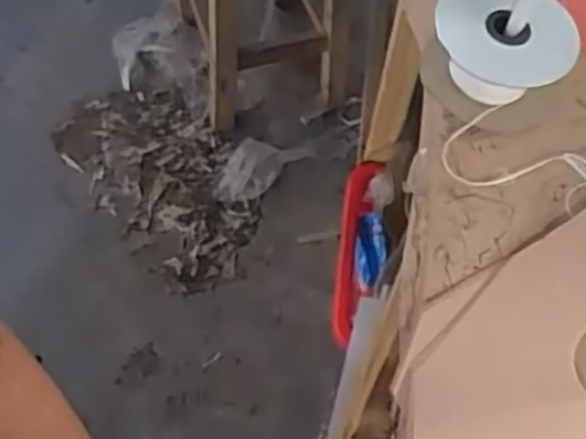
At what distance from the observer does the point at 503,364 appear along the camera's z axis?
0.428 metres

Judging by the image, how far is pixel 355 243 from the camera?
1051 mm

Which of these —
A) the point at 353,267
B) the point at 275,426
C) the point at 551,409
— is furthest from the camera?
the point at 275,426

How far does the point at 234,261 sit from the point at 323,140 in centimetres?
25.6

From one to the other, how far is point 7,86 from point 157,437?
66.6 cm

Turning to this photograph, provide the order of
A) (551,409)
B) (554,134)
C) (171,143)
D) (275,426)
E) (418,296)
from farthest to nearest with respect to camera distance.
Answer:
(171,143)
(275,426)
(554,134)
(418,296)
(551,409)

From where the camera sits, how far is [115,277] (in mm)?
1262

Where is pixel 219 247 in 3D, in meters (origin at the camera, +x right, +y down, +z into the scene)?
(-0.111, 0.042, 1.292)

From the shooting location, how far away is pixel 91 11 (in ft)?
4.990

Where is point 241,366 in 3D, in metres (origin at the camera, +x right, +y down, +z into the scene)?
(-0.070, 0.208, 1.196)

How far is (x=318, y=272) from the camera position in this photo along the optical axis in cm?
126.6

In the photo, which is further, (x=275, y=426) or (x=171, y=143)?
(x=171, y=143)

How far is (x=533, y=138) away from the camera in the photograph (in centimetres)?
51.2

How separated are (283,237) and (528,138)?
0.822 meters

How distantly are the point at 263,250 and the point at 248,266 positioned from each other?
0.109ft

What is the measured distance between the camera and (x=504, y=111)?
521mm

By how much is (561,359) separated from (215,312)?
0.851 m

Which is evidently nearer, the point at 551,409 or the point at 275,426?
the point at 551,409

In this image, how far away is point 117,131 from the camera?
4.534ft

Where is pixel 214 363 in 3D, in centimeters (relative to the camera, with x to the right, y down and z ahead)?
(-10.7, 20.2, 119.4)

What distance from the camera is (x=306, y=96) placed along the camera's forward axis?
1.399 metres

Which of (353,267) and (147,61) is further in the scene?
(147,61)

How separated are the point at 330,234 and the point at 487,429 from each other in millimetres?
891
